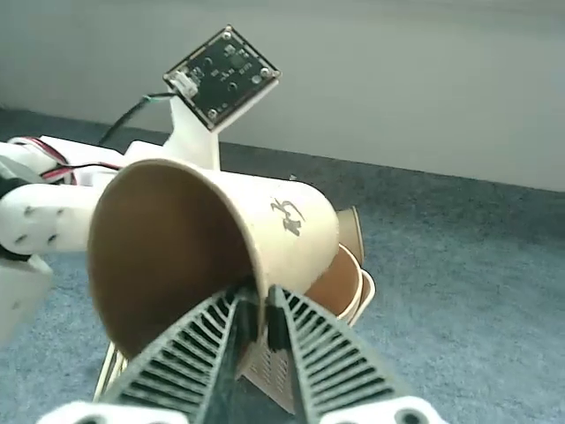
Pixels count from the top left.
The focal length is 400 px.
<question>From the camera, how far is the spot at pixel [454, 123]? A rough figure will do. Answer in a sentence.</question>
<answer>Measured from the camera, the spot at pixel [454, 123] is 0.51 m away.</answer>
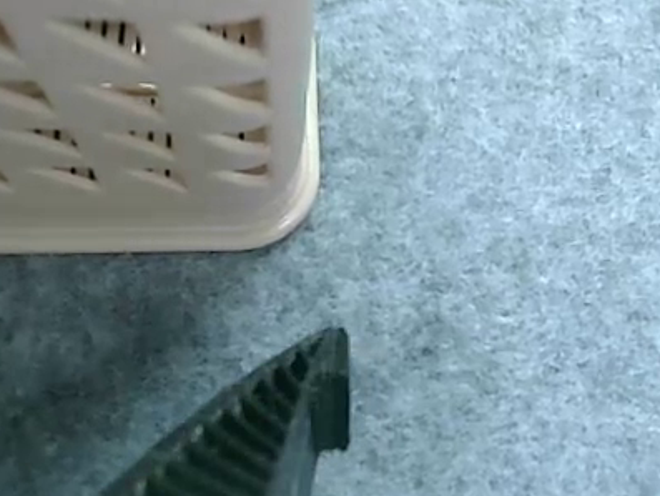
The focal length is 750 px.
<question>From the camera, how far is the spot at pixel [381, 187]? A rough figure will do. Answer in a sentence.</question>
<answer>Measured from the camera, the spot at pixel [381, 187] is 0.18 m away.</answer>
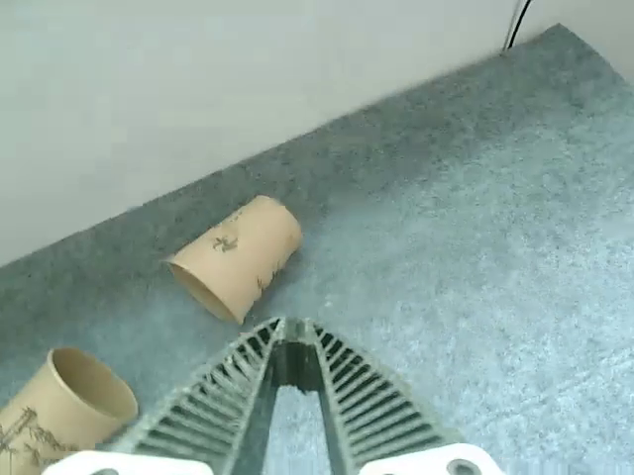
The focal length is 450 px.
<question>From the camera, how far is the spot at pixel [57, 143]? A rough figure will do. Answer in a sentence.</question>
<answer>Measured from the camera, the spot at pixel [57, 143] is 0.35 m away.</answer>
